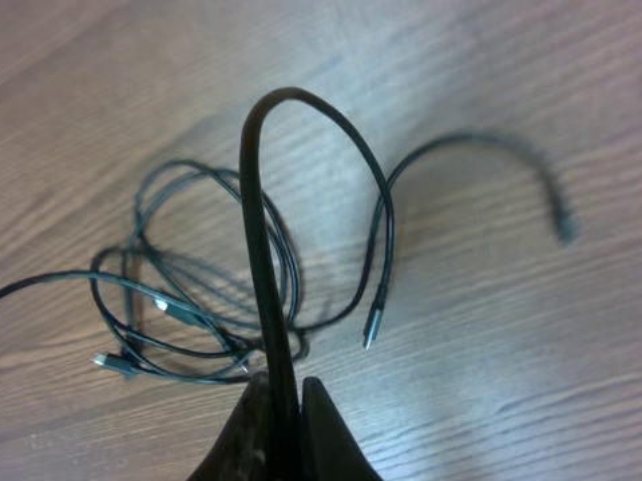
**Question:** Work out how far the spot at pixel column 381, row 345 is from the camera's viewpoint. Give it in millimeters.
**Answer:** 338 millimeters

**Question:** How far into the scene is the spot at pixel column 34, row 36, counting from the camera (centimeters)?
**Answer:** 32.3 centimeters

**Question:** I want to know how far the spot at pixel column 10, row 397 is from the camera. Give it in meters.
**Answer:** 0.400 meters

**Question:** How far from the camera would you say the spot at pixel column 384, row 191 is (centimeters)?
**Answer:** 31.3 centimeters

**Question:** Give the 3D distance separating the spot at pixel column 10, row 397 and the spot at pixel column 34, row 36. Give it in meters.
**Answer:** 0.330 meters

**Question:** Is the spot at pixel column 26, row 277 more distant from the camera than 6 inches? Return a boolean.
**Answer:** true

